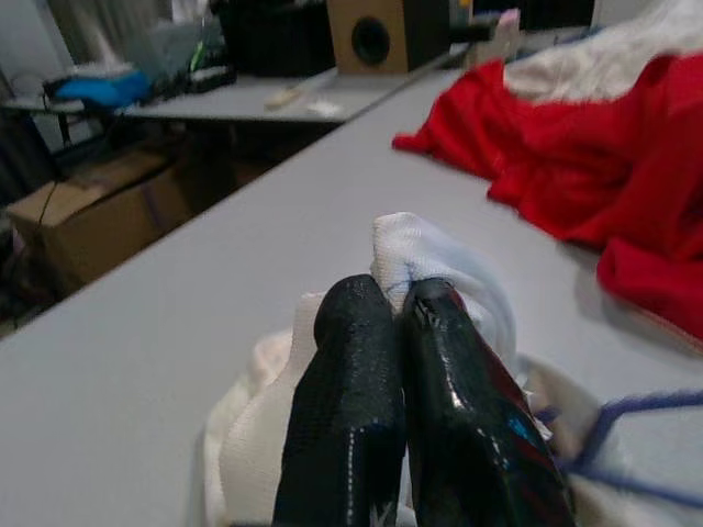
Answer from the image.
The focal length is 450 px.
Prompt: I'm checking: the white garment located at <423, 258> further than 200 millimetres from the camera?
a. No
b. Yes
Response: a

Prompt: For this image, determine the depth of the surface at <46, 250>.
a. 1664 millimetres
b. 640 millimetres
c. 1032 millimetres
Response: c

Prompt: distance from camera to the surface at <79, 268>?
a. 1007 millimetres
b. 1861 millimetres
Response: a

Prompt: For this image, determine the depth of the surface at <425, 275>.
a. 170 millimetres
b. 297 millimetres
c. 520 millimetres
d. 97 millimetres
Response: d

